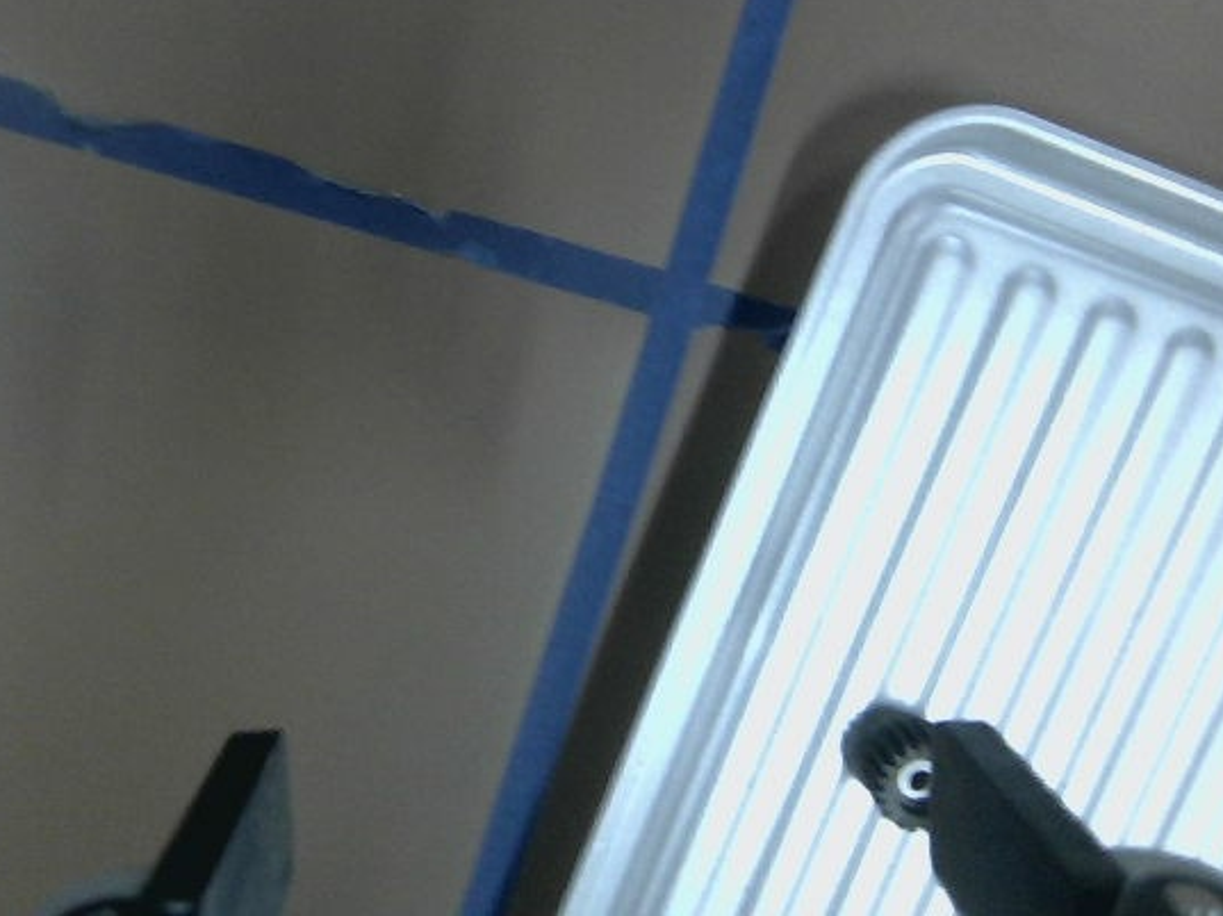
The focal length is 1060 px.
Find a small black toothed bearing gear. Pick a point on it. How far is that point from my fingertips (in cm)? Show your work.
Where the fingertips would meet: pixel (601, 750), depth ≈ 16.0 cm
Small black toothed bearing gear: pixel (887, 743), depth ≈ 23.3 cm
Forward = object depth - fingertip depth = 23.3 - 16.0 = 7.3 cm
Right of the fingertips ≈ 6.8 cm
Down from the fingertips ≈ 2.5 cm
Total distance = sqrt(forward^2 + right^2 + down^2) = sqrt(7.3^2 + 6.8^2 + 2.5^2) = 10.3 cm
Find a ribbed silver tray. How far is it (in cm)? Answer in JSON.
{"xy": [982, 518], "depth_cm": 23.2}
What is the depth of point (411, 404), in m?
0.221
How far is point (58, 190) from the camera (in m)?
0.211
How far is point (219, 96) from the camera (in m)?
0.210
